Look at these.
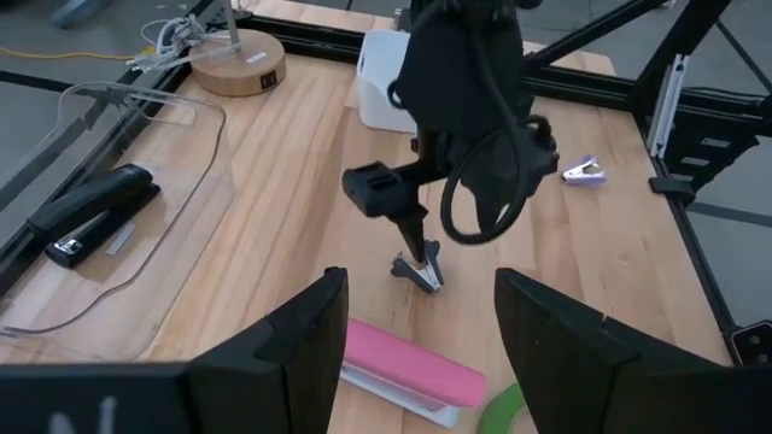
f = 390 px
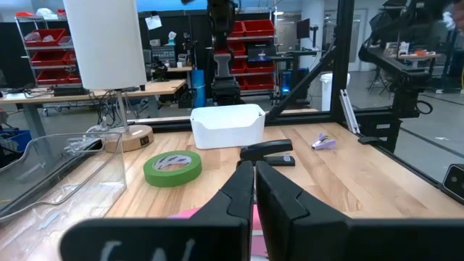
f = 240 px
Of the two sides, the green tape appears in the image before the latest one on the right.
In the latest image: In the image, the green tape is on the left.
